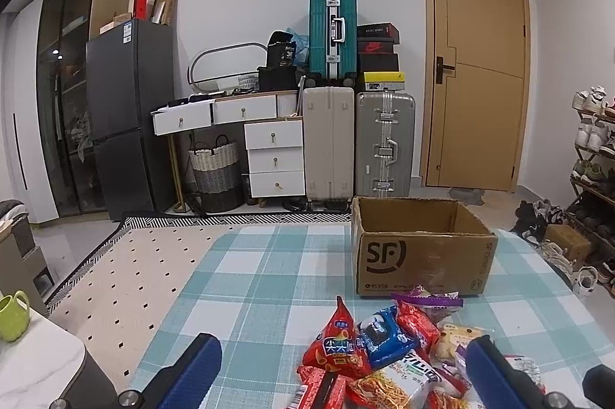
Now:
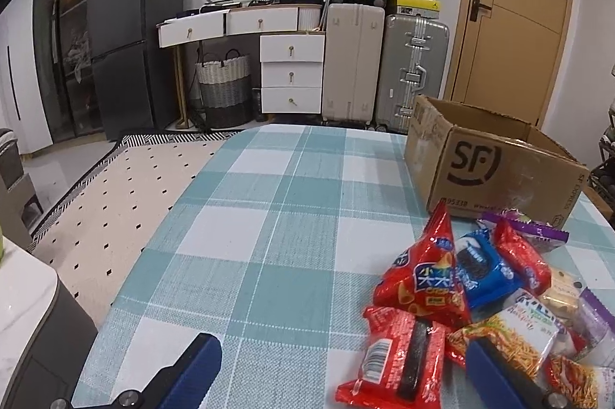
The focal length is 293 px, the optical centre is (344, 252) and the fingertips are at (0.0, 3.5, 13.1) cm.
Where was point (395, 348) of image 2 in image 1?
[309, 390]
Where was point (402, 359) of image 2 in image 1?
[313, 397]
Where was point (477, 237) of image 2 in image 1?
[383, 313]
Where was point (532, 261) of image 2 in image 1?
[421, 327]
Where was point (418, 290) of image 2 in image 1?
[327, 355]
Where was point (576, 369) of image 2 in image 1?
[453, 402]
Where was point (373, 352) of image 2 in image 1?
[297, 393]
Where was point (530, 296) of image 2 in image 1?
[413, 355]
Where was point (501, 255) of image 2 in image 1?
[399, 326]
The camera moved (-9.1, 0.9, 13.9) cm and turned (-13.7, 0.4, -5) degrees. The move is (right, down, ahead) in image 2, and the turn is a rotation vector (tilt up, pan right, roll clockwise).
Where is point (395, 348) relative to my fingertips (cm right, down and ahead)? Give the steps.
In image 1: (309, 390)
Lens distortion: too large to triangulate
Estimated depth: about 19.9 cm
Right of the camera: about 3.6 cm
Down from the camera: about 6.9 cm
From the fingertips = (right, down, depth) - fingertips = (3.6, 6.9, 19.9) - (0.0, 3.5, 13.1) = (3.6, 3.4, 6.8) cm
Would closing now pinch that exact spot? no
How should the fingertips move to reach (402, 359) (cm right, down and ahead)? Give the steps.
In image 1: (313, 397)
Lens distortion: too large to triangulate
Estimated depth: about 19.4 cm
Right of the camera: about 4.1 cm
Down from the camera: about 7.5 cm
From the fingertips = (right, down, depth) - fingertips = (4.1, 7.5, 19.4) - (0.0, 3.5, 13.1) = (4.1, 4.0, 6.3) cm
Would closing now pinch that exact spot? no
